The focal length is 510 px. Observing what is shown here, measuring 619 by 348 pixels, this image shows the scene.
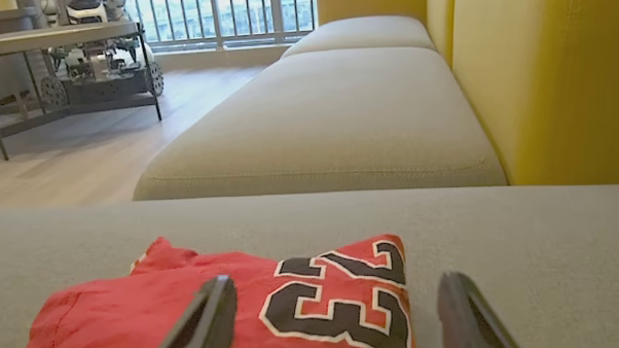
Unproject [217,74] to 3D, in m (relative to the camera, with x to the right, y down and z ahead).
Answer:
(-0.654, -0.696, 3.798)

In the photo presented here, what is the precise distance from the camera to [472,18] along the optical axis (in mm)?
1205

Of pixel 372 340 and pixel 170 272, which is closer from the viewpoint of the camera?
pixel 372 340

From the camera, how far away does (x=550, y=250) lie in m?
0.369

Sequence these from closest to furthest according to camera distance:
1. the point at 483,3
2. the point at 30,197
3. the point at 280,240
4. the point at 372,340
1. the point at 372,340
2. the point at 280,240
3. the point at 483,3
4. the point at 30,197

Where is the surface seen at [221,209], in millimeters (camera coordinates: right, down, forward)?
(-87, 36, 506)

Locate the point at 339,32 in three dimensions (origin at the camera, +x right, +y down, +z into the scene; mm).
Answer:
(127, -575, 2193)

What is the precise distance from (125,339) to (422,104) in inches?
30.80

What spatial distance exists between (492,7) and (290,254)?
0.763 meters

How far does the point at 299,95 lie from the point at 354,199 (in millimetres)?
631

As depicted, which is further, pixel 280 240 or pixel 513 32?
pixel 513 32

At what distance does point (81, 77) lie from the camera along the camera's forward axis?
3095 millimetres

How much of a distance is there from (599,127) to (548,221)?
0.260 m

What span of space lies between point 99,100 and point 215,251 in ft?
9.394

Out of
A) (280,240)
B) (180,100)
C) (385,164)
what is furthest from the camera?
(180,100)

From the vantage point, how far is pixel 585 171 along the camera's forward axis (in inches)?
24.62

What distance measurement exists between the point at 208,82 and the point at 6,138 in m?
1.311

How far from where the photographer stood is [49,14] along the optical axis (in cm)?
297.8

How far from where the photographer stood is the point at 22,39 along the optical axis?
7.047 ft

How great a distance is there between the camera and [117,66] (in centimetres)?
320.5

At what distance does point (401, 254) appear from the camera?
12.17 inches

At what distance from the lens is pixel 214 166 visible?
0.774 m

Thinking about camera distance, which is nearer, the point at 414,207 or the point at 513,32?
the point at 414,207
